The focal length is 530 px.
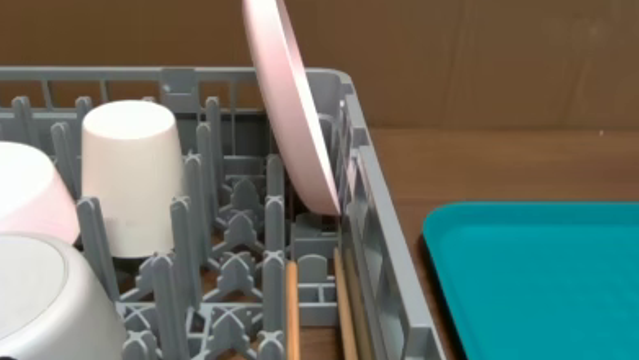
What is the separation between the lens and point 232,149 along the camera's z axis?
50.2 cm

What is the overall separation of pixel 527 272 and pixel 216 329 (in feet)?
0.761

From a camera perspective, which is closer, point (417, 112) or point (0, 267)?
point (0, 267)

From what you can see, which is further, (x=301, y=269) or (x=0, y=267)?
(x=301, y=269)

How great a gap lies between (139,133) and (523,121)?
0.476 m

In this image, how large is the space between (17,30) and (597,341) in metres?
0.607

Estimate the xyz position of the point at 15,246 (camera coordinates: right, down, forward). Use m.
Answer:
(-0.144, 0.031, 0.240)

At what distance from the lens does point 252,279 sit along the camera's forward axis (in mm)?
342

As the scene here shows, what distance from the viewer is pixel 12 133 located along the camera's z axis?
0.468 m

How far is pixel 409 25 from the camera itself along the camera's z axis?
571mm

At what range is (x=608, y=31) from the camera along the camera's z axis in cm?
58.7

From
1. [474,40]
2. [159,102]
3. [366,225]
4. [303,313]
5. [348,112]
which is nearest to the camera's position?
[366,225]

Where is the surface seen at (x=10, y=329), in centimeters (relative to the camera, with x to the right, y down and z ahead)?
(-11.8, 5.7, 19.2)

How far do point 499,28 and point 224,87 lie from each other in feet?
0.991

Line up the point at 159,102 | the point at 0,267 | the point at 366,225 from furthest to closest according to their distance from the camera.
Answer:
1. the point at 159,102
2. the point at 366,225
3. the point at 0,267

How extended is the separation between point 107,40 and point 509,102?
454 millimetres

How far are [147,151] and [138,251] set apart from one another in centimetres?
6.7

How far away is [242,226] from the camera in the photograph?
39.0 cm

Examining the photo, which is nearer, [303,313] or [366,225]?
[366,225]

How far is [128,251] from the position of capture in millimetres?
330

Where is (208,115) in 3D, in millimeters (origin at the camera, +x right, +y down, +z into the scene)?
(-89, -51, 421)

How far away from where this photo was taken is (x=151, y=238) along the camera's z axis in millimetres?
332

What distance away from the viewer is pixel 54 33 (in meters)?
0.562
